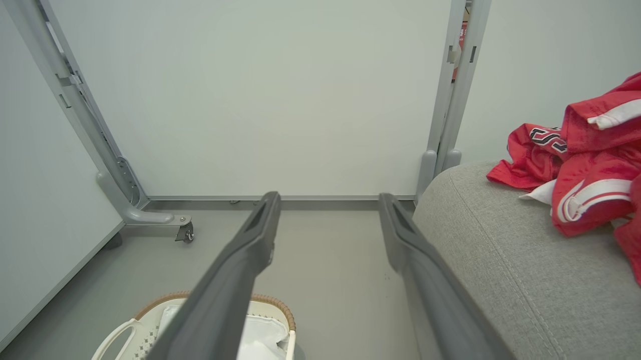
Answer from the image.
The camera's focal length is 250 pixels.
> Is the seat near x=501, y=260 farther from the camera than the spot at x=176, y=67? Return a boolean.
false
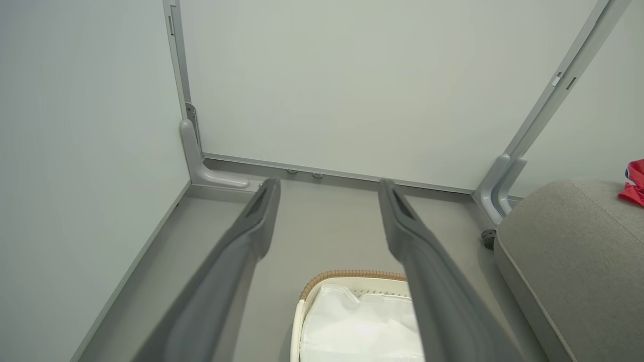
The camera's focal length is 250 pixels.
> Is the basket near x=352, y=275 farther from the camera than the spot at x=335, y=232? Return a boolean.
false
